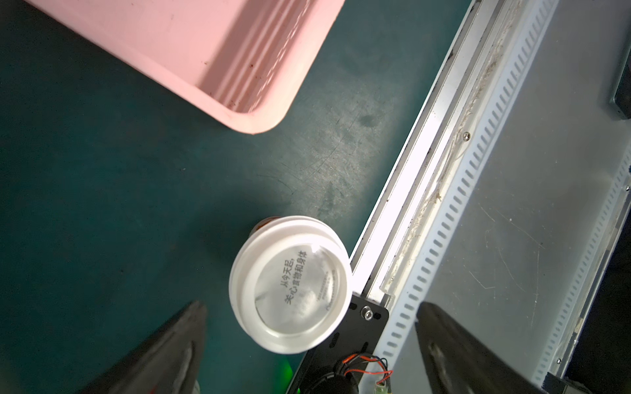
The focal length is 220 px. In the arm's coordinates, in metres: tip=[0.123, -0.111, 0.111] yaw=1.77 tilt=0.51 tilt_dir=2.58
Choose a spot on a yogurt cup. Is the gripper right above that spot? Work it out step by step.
Yogurt cup: at (290, 274)
Where the gripper would land: (293, 282)
Offset right in the picture ≈ -0.002 m
Offset up in the picture ≈ 0.005 m
Picture right, in the arm's axes = (cos(yaw), sin(yaw)) = (cos(1.77), sin(1.77)) = (-0.198, 0.980)
Picture up, in the arm's axes = (-sin(yaw), cos(yaw)) = (-0.980, -0.198)
Move = offset right * picture right + offset up * picture up = -0.002 * (-0.198, 0.980) + 0.005 * (-0.980, -0.198) = (-0.005, -0.003) m
New position = tip + move = (0.123, -0.111) + (-0.005, -0.003) = (0.118, -0.114) m
Length of the move = sqrt((-0.005)^2 + (-0.003)^2) = 0.006 m
Lined up (within 0.02 m)? 0.006 < 0.02, so yes
